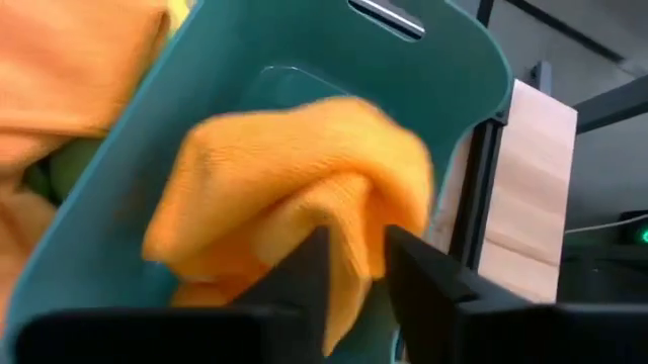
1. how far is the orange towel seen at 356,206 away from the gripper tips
17 mm
